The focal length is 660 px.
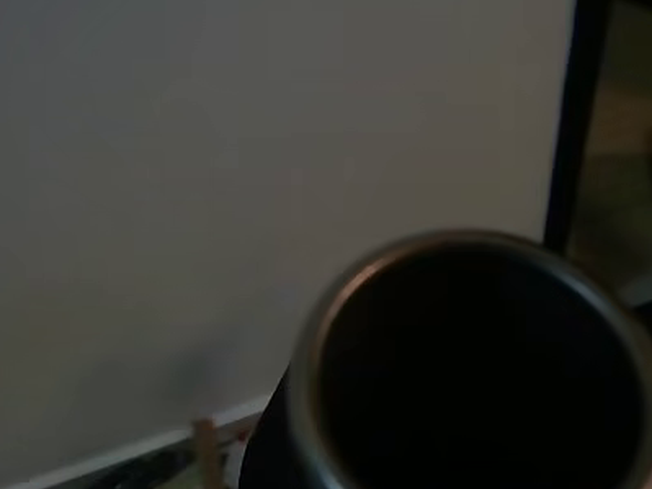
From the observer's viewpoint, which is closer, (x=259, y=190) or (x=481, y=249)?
(x=481, y=249)

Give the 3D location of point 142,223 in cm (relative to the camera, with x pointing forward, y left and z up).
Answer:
(48.9, 13.7, 1.6)

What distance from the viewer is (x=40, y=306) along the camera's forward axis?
518 millimetres

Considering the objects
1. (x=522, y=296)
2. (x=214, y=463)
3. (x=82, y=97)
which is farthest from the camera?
(x=214, y=463)

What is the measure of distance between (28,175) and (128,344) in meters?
0.20

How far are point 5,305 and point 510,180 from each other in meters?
0.43

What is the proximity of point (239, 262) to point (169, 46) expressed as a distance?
206mm

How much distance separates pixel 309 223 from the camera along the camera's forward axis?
540mm

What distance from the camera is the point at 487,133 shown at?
528mm

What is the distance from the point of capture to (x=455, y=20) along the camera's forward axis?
44.0cm

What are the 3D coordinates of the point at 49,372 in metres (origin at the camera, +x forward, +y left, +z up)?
(0.579, 0.245, -0.113)

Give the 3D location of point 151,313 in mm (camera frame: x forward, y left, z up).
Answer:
(562, 151, -59)

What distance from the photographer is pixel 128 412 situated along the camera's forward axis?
658mm

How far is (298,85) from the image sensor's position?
44.2cm

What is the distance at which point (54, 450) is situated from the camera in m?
0.67

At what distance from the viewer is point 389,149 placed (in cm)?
50.9

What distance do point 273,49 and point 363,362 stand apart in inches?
14.29

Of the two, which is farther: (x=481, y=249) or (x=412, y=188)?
(x=412, y=188)

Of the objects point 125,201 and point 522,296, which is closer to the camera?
point 522,296

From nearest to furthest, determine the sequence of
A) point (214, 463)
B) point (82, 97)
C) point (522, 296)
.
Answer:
1. point (522, 296)
2. point (82, 97)
3. point (214, 463)

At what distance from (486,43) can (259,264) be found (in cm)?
25.4

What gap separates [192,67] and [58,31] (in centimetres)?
7.9

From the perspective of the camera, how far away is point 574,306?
7.7 cm
